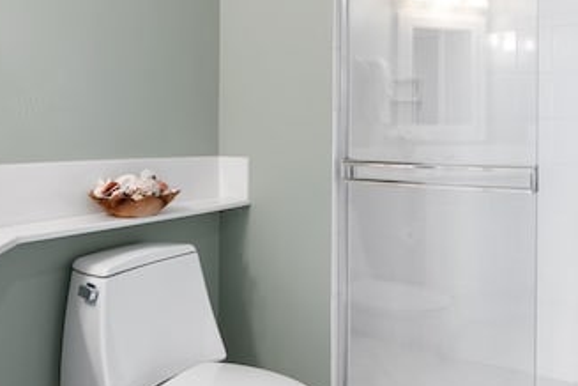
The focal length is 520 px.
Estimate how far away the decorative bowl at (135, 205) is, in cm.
151.4
